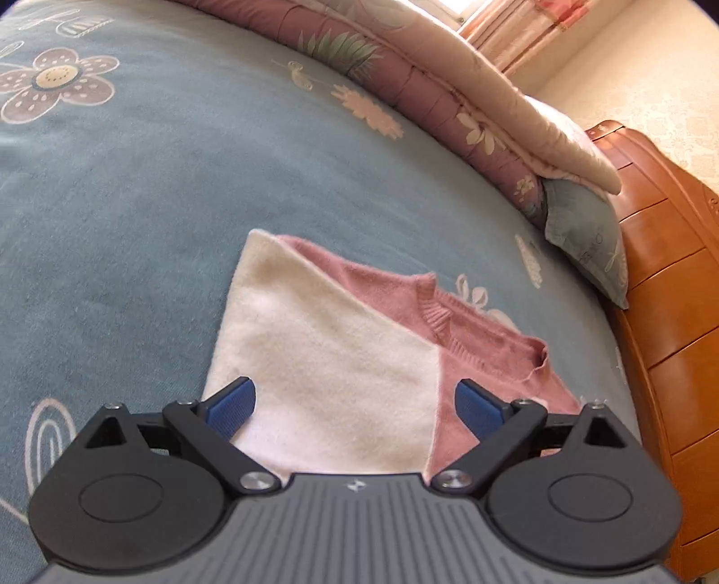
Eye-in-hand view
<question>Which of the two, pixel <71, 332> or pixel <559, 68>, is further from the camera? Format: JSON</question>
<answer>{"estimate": "pixel <559, 68>"}</answer>
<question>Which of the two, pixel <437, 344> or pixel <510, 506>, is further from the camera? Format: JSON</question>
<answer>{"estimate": "pixel <437, 344>"}</answer>
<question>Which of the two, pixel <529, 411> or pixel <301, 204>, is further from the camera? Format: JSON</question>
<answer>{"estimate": "pixel <301, 204>"}</answer>
